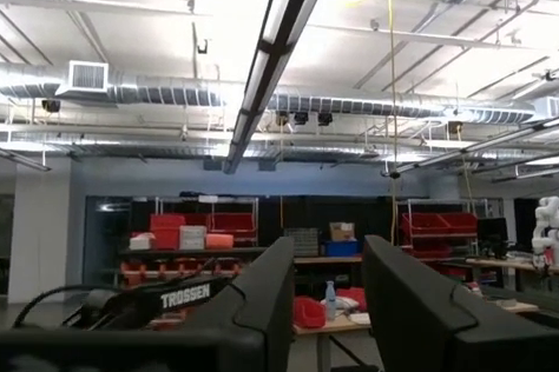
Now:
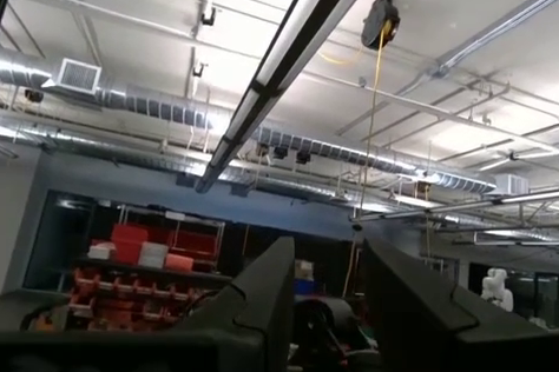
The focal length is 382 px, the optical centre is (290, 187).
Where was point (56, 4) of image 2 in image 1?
[48, 4]
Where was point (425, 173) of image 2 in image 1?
[455, 112]
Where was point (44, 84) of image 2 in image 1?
[57, 91]
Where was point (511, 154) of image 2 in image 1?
[547, 74]
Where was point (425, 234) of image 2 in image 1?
[463, 177]
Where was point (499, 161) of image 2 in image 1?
[535, 85]
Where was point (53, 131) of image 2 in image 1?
[77, 137]
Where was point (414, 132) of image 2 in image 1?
[438, 70]
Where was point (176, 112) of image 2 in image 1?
[189, 95]
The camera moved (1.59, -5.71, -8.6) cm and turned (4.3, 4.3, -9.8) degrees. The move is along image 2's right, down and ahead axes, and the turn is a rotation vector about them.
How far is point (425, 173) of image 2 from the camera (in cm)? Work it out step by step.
In image 1: (455, 112)
Lens distortion: small
Corrected for the turn = (455, 112) rotated by (-4.3, -4.3, 9.8) degrees = (428, 169)
Shift in y = 169 − 173 = -4 px, too small to triangulate
Depth ≈ 469.6 cm
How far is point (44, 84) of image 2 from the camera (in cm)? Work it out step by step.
In image 1: (57, 91)
Lens distortion: small
Corrected for the turn = (57, 91) rotated by (-4.3, -4.3, 9.8) degrees = (39, 75)
Shift in y = 75 − 84 = -9 px, too small to triangulate
Depth ≈ 352.0 cm
